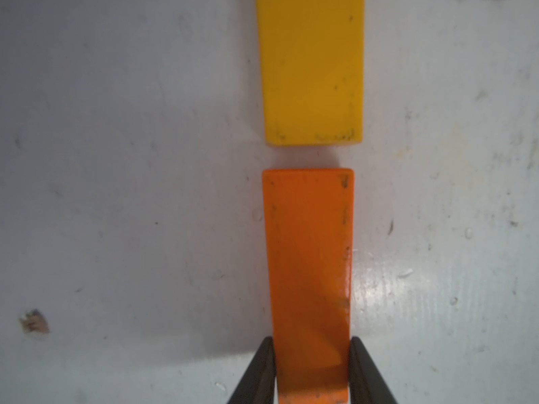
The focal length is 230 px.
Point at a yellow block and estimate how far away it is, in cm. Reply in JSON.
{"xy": [311, 68], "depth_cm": 6.2}
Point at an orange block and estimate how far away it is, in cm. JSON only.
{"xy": [310, 261], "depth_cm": 7.4}
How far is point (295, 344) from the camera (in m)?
0.081
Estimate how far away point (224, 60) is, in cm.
7.2
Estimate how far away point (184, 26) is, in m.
0.069
